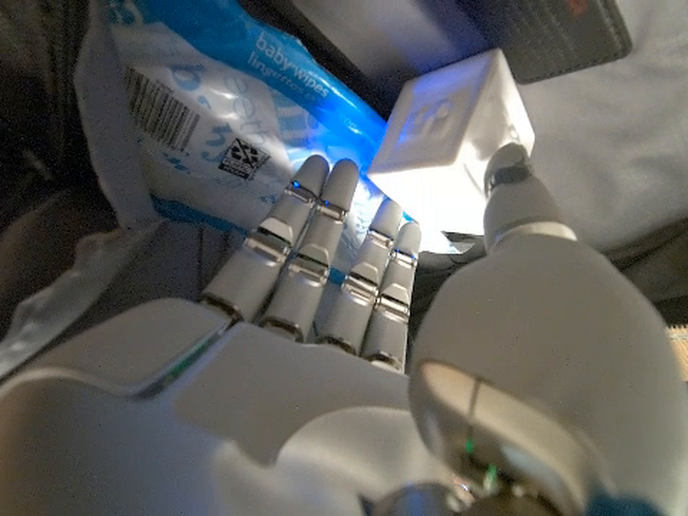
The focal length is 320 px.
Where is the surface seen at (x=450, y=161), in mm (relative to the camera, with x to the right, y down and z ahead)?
(38, -31, 109)

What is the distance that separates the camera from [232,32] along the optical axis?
135mm

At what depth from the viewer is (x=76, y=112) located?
0.382 ft

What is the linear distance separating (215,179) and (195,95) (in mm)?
50

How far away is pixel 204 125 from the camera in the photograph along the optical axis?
0.549ft

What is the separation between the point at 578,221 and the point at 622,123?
0.057 m

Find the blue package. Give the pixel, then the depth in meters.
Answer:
(218, 121), 0.166 meters

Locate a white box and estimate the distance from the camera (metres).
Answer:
(447, 121), 0.119 metres

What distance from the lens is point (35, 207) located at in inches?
5.03

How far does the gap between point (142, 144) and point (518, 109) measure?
177 millimetres

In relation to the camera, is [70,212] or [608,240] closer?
[70,212]

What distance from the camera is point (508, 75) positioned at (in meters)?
0.115

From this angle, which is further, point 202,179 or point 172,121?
point 202,179

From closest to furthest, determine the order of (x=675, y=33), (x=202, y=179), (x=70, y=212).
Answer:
(x=675, y=33) → (x=70, y=212) → (x=202, y=179)

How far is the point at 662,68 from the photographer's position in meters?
0.092

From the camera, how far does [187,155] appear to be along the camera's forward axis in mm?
180

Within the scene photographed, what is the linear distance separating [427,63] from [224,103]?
0.096 meters

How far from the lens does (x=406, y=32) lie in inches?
5.22

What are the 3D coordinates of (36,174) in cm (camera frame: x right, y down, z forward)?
(-11.9, -3.0, 13.8)
